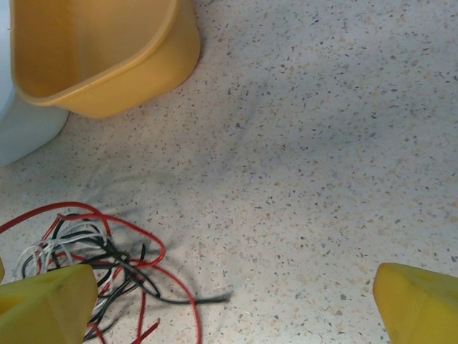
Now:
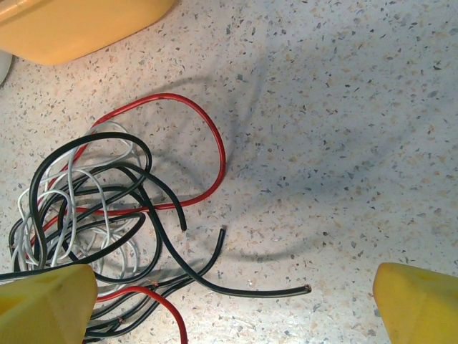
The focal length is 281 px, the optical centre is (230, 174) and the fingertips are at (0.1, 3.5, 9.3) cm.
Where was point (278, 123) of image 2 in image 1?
[266, 157]
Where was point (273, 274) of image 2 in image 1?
[264, 271]
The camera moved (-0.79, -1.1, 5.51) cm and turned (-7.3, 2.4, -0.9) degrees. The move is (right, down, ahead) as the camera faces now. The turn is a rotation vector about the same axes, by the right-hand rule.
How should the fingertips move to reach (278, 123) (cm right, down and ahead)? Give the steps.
In image 1: (266, 157)
Lens distortion: small
With the camera's turn undone = (266, 157) rotated by (7.3, -2.4, 0.9) degrees = (255, 121)
Shift in x = 255 - 278 = -23 px
Pixels from centre = 255 - 230 = 25 px
Depth = (focal length * move right - pixels from centre * move ahead) / shift = (281 * (-0.79) - 25 * 5.51) / (-23) = (-221.99 - 137.75) / (-23) = -359.74 / (-23) = 15.6 cm
Right of the camera = (x - centre x) * depth / focal length = (278 - 230) * 15.6 / 281 = 2.7 cm
Down from the camera = (y - centre y) * depth / focal length = (123 - 174) * 15.6 / 281 = -2.8 cm
Offset = (right, down, depth) - fingertips = (2.7, -2.8, 15.6) - (0.1, 3.5, 9.3) = (2.6, -6.3, 6.3) cm
Would the fingertips close on that exact spot? no
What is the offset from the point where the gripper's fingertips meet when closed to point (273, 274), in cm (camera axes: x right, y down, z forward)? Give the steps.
In image 1: (264, 271)
Lens distortion: small
With the camera's turn undone = (264, 271) rotated by (7.3, -2.4, 0.9) degrees = (250, 233)
Shift in y = 233 - 274 = -41 px
Pixels from centre = 233 - 174 = 59 px
Depth = (focal length * move down - pixels from centre * move ahead) / shift = (281 * (-1.1) - 59 * 5.51) / (-41) = (-309.1 - 325.09) / (-41) = -634.19 / (-41) = 15.5 cm
Right of the camera = (x - centre x) * depth / focal length = (273 - 230) * 15.5 / 281 = 2.4 cm
Down from the camera = (y - centre y) * depth / focal length = (274 - 174) * 15.5 / 281 = 5.5 cm
Offset = (right, down, depth) - fingertips = (2.4, 5.5, 15.5) - (0.1, 3.5, 9.3) = (2.3, 2.0, 6.2) cm
Would the fingertips close on that exact spot? no
